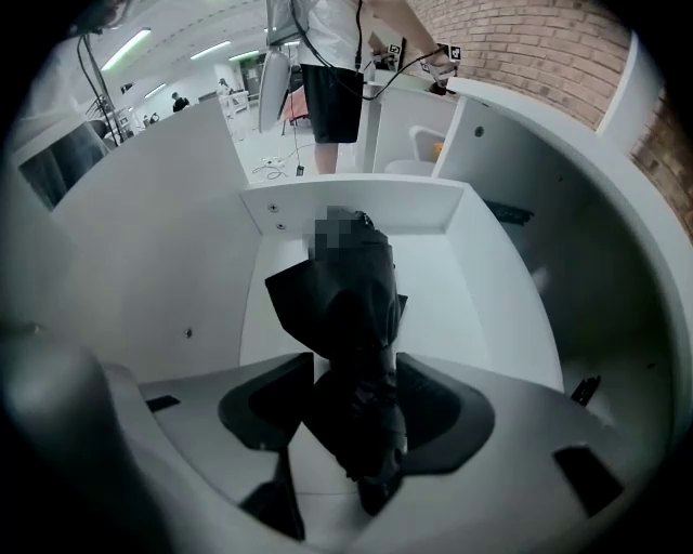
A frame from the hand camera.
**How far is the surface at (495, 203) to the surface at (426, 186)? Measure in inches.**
6.5 in

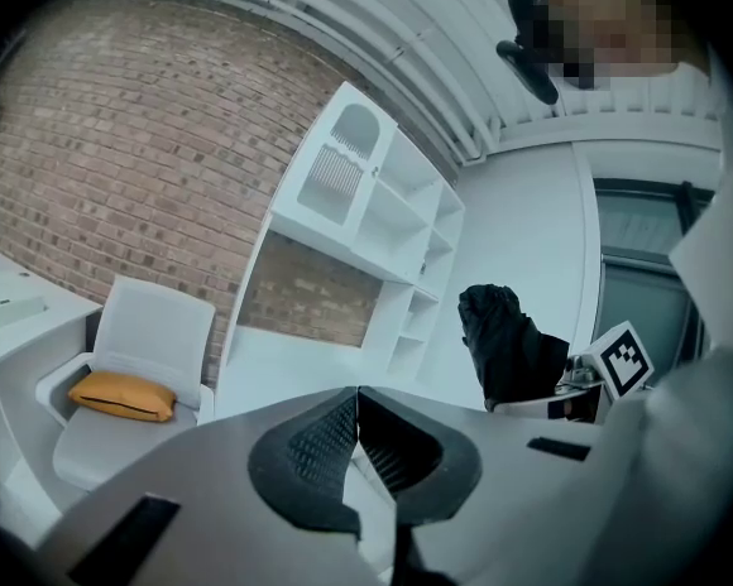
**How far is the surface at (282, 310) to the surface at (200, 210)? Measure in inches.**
22.5 in

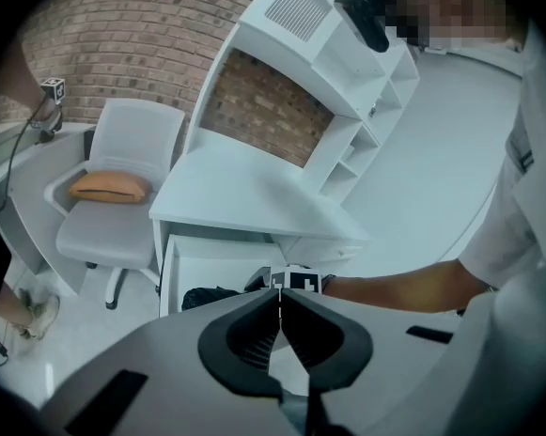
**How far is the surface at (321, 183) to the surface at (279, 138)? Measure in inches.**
15.5 in

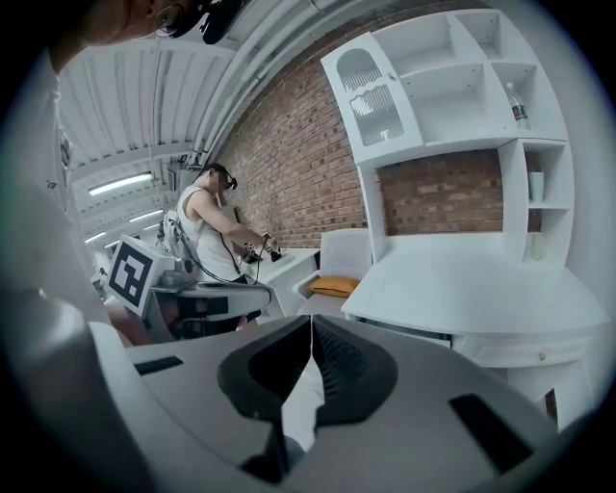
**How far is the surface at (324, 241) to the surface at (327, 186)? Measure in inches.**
17.4 in

